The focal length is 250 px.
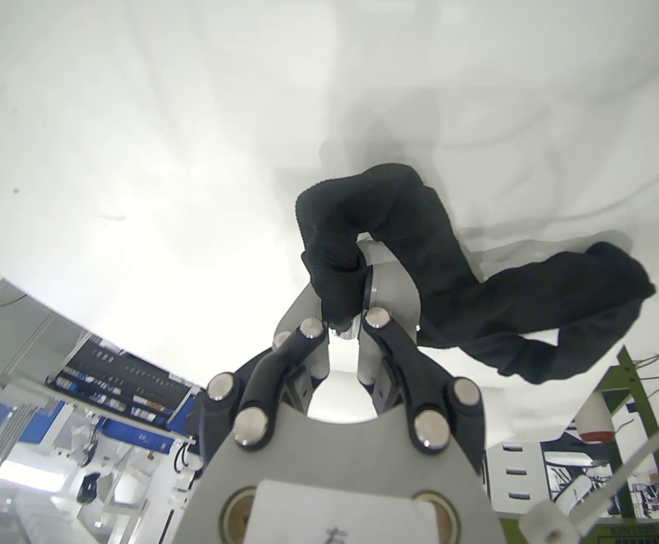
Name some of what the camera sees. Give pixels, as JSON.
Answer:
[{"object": "small metal cylinder", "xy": [341, 330]}, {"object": "black sleeve", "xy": [413, 227]}]

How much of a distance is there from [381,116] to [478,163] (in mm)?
54

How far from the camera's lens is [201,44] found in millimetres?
113

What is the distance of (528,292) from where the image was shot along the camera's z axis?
14.0 cm

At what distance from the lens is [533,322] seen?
14.2cm

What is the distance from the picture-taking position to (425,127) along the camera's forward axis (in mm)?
120

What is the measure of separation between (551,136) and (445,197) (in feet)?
0.179

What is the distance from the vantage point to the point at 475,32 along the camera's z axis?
0.100m

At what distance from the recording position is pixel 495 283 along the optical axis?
0.146 metres

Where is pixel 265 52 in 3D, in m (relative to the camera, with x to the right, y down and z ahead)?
(-0.036, -0.099, 0.112)

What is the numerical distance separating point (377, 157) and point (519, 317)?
0.122m

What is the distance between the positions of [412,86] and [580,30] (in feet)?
0.245

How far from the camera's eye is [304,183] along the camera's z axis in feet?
0.469

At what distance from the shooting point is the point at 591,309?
13.1 cm

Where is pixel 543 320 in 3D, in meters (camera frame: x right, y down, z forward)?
(0.117, 0.035, 0.140)

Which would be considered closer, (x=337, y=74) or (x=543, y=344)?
(x=337, y=74)
